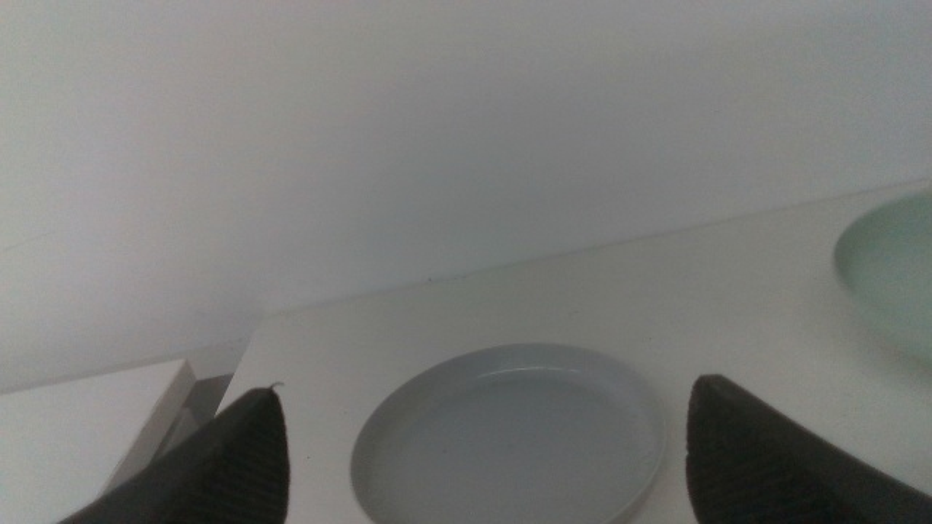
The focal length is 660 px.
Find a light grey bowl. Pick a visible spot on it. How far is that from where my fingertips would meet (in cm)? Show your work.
Where the fingertips would meet: pixel (487, 434), depth ≈ 11.9 cm
Light grey bowl: pixel (503, 438), depth ≈ 41.4 cm
Ahead = object depth - fingertip depth = 41.4 - 11.9 = 29.5 cm
Right of the fingertips ≈ 1.9 cm
Down from the fingertips ≈ 8.0 cm
Total distance = sqrt(ahead^2 + right^2 + down^2) = sqrt(29.5^2 + 1.9^2 + 8.0^2) = 30.6 cm
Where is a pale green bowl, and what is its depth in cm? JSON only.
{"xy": [889, 270], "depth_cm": 50.3}
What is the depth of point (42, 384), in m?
0.673
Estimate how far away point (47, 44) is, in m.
0.545
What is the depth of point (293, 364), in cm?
56.3
